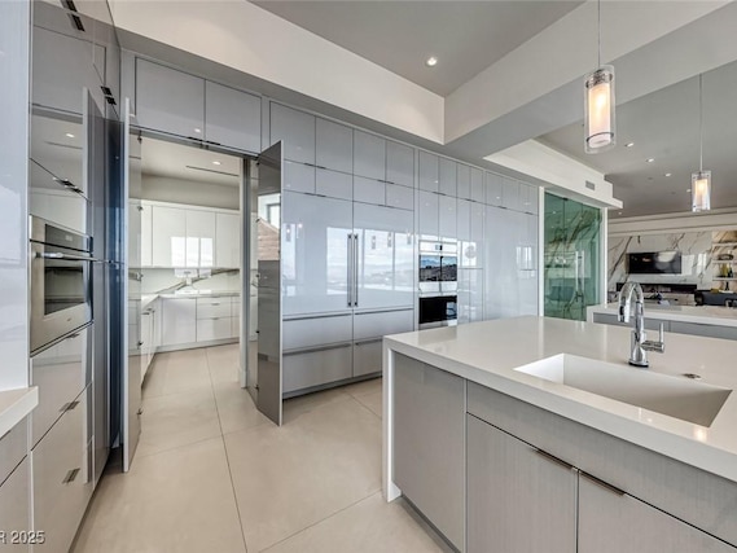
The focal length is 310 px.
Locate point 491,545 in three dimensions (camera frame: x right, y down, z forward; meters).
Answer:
(0.46, 0.99, 1.11)

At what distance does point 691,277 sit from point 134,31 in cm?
1418

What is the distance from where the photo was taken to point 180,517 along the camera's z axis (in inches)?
65.3

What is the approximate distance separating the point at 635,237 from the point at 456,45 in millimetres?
11728

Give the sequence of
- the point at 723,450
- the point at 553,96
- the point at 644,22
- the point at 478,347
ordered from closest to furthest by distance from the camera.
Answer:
the point at 723,450 < the point at 478,347 < the point at 644,22 < the point at 553,96

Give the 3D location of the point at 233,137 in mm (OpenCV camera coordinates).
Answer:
(-1157, -1205, 2767)

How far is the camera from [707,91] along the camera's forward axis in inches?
120

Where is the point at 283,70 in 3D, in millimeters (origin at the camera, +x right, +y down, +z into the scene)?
(-707, -1734, 2656)

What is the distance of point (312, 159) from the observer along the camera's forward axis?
10.4ft

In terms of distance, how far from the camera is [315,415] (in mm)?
2799

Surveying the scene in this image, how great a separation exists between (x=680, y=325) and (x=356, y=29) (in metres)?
3.84

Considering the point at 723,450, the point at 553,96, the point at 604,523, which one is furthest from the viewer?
the point at 553,96

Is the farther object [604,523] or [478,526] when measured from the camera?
[478,526]

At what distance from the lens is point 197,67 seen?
98.3 inches

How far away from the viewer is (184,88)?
2.55 m

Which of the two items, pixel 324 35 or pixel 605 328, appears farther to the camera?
pixel 324 35

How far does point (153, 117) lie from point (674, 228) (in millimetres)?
13646

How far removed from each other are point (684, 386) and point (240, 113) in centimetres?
337

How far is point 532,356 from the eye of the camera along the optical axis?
1.33 metres

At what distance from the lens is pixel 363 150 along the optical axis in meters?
3.49

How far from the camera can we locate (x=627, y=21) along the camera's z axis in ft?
6.56

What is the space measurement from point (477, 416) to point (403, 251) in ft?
9.10

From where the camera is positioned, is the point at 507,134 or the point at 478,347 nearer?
the point at 478,347
